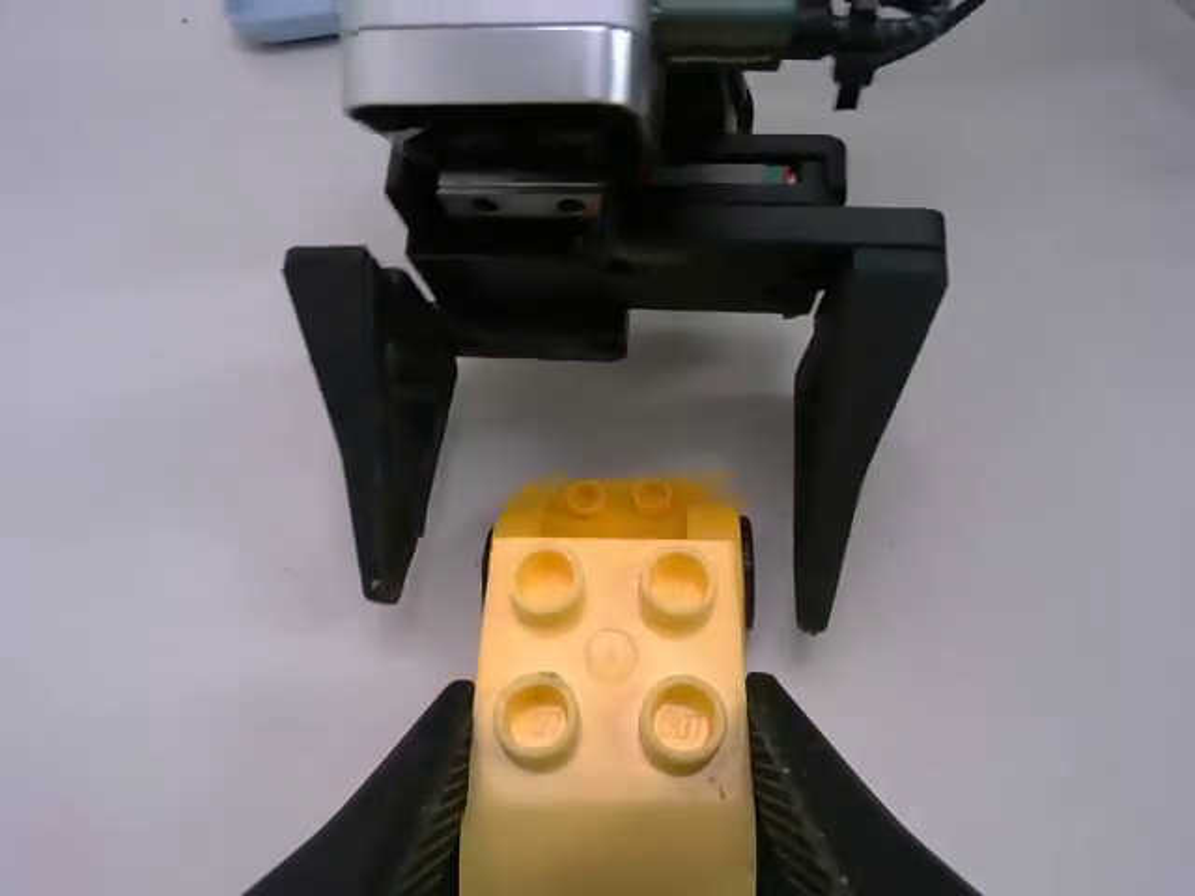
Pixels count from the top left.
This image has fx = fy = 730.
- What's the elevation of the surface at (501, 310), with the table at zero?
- The surface at (501, 310) is 0.050 m above the table.
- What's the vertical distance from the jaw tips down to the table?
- The fingertips are 0.076 m off the table.
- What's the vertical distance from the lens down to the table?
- The camera is 0.173 m above the table.
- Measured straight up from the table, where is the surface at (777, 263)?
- The surface at (777, 263) is 0.072 m above the table.
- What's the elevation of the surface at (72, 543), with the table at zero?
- Measured up from the table, the surface at (72, 543) is at 0.000 m.
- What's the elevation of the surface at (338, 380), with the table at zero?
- The surface at (338, 380) is 0.064 m above the table.
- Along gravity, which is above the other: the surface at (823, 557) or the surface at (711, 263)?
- Of the surface at (823, 557) and the surface at (711, 263), the surface at (711, 263) is higher.
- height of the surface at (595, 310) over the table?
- Measured up from the table, the surface at (595, 310) is at 0.050 m.
